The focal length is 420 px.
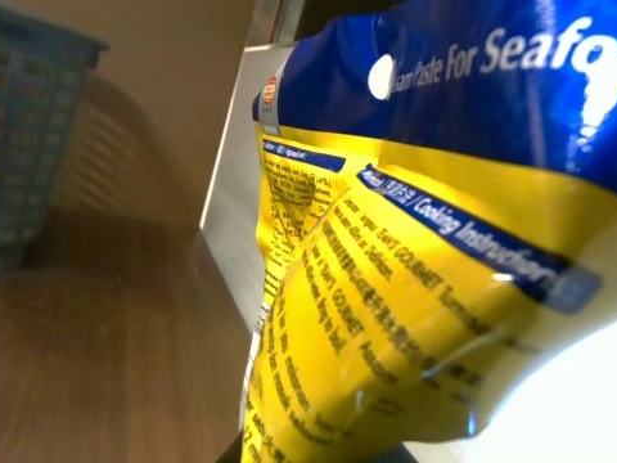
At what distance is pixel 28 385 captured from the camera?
13.69 inches

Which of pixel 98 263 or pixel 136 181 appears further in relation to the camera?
pixel 136 181

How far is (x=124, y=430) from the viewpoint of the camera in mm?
328

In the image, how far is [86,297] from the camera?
0.499 metres

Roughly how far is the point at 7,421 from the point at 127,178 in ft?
1.714

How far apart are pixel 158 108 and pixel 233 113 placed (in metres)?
0.136

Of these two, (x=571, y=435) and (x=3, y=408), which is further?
(x=3, y=408)

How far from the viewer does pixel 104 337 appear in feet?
1.427

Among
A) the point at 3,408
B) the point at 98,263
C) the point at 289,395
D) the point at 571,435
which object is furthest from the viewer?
the point at 98,263

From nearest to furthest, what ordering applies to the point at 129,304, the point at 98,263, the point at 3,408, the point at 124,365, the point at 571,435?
the point at 571,435, the point at 3,408, the point at 124,365, the point at 129,304, the point at 98,263

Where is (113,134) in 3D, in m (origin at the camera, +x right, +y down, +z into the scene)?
(-0.340, -0.169, 0.727)

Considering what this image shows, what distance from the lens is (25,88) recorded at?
0.410 m

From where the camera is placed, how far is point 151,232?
2.515ft

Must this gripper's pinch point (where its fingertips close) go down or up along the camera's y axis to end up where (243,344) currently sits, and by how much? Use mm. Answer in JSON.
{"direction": "down", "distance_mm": 98}

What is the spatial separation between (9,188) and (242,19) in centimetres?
51.1

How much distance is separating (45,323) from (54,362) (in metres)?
0.068

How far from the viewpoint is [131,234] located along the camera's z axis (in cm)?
72.7

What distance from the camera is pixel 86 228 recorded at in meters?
0.704

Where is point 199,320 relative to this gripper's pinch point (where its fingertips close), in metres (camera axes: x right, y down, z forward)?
(-0.135, 0.076, 0.424)

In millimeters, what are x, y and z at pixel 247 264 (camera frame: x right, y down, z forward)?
(-93, 50, 636)

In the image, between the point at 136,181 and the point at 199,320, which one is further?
the point at 136,181

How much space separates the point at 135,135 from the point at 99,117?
63 mm

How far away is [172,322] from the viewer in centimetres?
49.9

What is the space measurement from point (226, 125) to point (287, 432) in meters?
0.800

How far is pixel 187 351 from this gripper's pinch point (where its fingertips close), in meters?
0.390

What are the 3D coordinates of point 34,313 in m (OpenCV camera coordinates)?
(-0.291, 0.086, 0.441)

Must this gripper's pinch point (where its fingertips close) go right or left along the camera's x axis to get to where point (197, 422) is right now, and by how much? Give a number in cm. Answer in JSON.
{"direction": "left", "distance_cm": 9.6}
